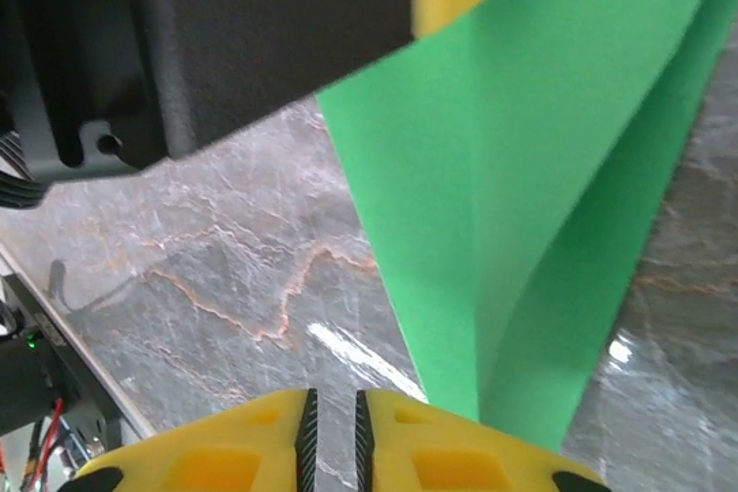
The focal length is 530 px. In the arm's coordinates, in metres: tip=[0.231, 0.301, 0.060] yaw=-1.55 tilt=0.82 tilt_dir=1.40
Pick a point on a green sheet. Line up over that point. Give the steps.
Green sheet: at (511, 147)
Spot straight below the gripper: (474, 325)
Error right in the picture ≈ 0.005 m
Error up in the picture ≈ 0.042 m
Picture right, in the arm's axes = (cos(yaw), sin(yaw)) = (cos(-1.55), sin(-1.55)) = (0.021, -1.000)
Picture up, in the arm's axes = (-sin(yaw), cos(yaw)) = (1.000, 0.021)
Move = error right × picture right + error up × picture up = 0.005 × (0.021, -1.000) + 0.042 × (1.000, 0.021) = (0.042, -0.004) m
Goal = tip + move = (0.231, 0.301) + (0.042, -0.004) = (0.273, 0.297) m
Distance to move = √(0.042² + (-0.004)²) = 0.042 m
Lined up before moving (within 0.02 m)? 0.042 ≥ 0.02, so no
